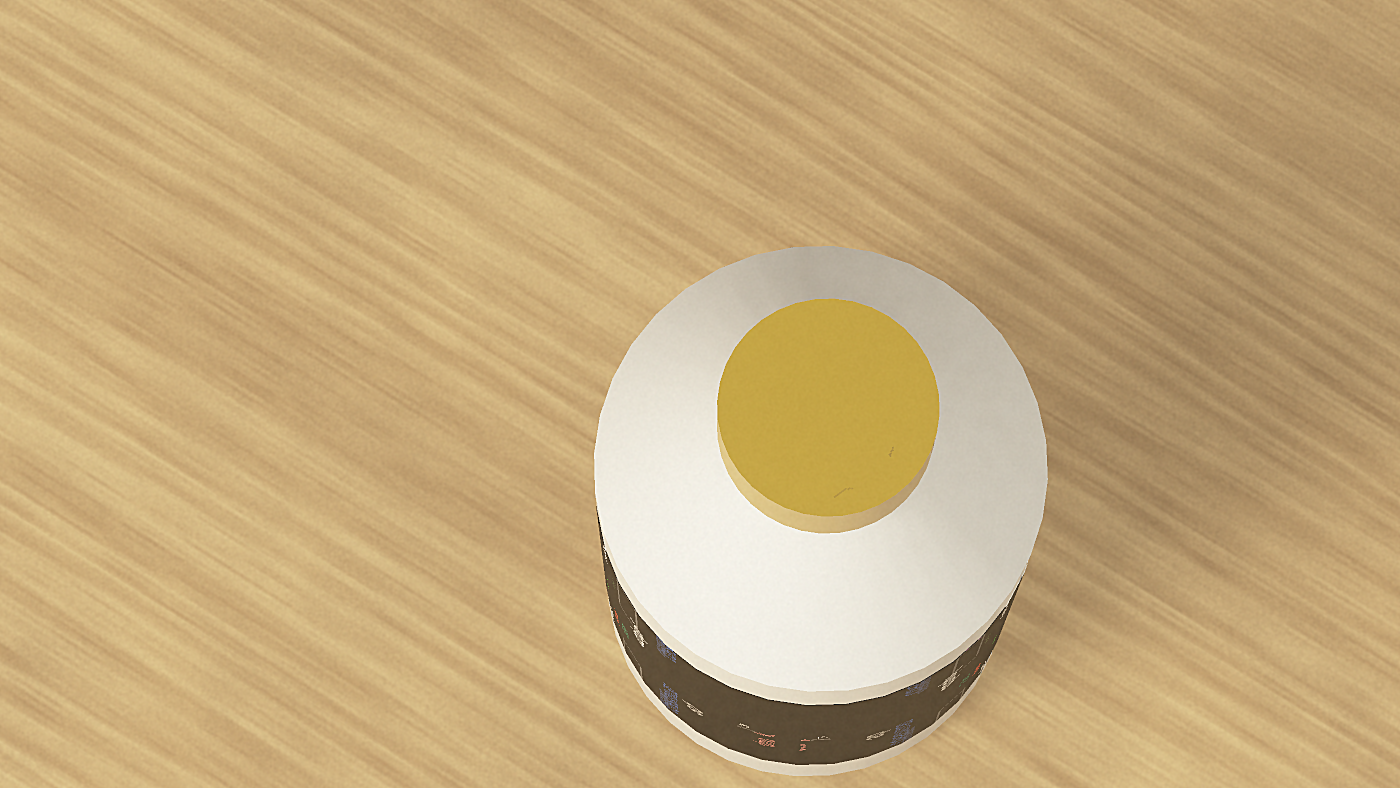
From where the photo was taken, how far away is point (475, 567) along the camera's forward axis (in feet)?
2.53

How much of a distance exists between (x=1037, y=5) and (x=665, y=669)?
0.15m

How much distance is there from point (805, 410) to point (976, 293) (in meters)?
0.15

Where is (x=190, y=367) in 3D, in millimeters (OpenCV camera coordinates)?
(-84, -4, 778)

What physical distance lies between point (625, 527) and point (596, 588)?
0.10m

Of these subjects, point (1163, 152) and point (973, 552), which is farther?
point (1163, 152)

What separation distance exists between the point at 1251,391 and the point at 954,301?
11.3cm

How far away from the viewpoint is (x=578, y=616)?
2.525 ft

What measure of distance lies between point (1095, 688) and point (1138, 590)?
1.8 centimetres

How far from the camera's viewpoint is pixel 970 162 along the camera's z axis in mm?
785

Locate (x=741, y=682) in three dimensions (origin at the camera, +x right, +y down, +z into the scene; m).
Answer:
(0.006, 0.041, 0.676)

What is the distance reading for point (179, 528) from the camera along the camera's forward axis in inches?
30.42

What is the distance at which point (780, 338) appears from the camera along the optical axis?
2.089 feet

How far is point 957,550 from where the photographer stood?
2.169 ft

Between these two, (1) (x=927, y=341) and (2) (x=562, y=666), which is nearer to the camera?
(1) (x=927, y=341)

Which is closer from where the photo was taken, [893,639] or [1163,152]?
[893,639]

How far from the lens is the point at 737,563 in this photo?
2.155 ft

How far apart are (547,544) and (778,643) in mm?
115

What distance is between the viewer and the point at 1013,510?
2.194 ft

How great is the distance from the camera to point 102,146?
2.579ft

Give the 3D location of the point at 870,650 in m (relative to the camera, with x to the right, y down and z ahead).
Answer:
(0.024, 0.036, 0.665)
